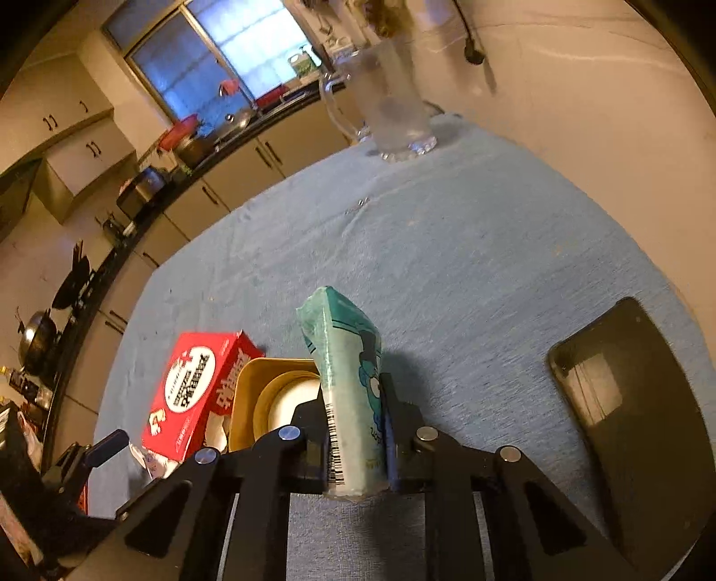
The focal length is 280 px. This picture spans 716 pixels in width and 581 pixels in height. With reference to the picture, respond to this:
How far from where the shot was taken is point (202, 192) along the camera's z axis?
122.5 cm

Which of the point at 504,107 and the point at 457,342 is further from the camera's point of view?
the point at 504,107

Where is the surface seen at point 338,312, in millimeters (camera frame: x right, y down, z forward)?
(-5, 2, 105)

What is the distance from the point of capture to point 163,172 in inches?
48.66

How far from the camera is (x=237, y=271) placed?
1.003 feet

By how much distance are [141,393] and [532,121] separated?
710 millimetres

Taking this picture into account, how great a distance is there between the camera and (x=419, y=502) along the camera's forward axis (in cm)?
10.3

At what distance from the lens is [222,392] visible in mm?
169

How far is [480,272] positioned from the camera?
165 millimetres

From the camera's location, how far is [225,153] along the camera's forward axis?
1.11 meters

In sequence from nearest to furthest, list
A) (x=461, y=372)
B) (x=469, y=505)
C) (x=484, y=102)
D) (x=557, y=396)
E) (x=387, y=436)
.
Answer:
(x=469, y=505) < (x=387, y=436) < (x=557, y=396) < (x=461, y=372) < (x=484, y=102)

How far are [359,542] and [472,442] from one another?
0.249 feet

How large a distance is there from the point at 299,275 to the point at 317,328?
0.15m

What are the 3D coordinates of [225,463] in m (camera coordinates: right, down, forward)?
(-0.038, 0.047, 0.066)

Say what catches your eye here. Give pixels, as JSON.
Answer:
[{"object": "black phone", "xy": [627, 402]}]

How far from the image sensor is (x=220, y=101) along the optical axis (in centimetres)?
133.5

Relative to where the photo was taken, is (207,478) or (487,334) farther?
(487,334)

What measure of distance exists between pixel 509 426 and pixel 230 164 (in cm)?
147.5
